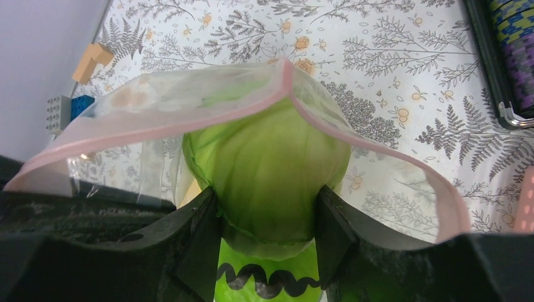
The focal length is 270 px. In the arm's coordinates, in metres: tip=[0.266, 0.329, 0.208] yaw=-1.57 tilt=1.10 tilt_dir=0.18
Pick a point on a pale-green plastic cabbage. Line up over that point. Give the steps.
Pale-green plastic cabbage: at (266, 160)
Going straight down, the gripper lands at: (268, 187)
Offset right in the image ≈ 0.012 m
Offset up in the image ≈ 0.009 m
Image right, in the arm's axes = (cos(yaw), sin(yaw)) = (cos(-1.57), sin(-1.57)) = (0.001, -1.000)
Image up, in the arm's axes = (-sin(yaw), cos(yaw)) = (1.000, 0.001)
Move = offset right · image right + offset up · image up = 0.012 · (0.001, -1.000) + 0.009 · (1.000, 0.001) = (0.009, -0.012) m
Target = tip + move = (0.266, 0.329) + (0.009, -0.012) = (0.275, 0.317) m
Length of the move = √(0.009² + (-0.012)²) = 0.015 m
Lined up before moving (within 0.02 m)? 0.015 < 0.02, so yes
